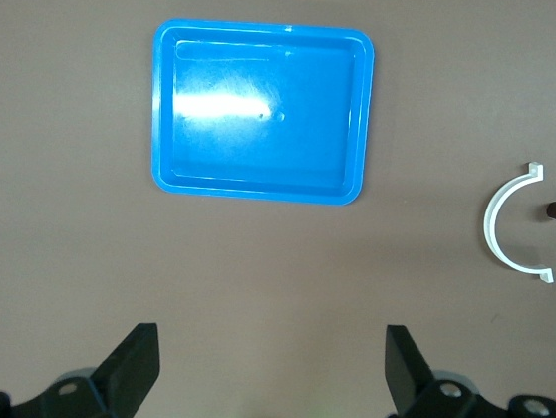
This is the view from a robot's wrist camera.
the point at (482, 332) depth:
65.8cm
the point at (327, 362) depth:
69.1cm
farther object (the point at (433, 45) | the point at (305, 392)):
The point at (305, 392)
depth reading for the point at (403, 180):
62.0cm
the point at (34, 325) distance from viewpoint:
72.1cm
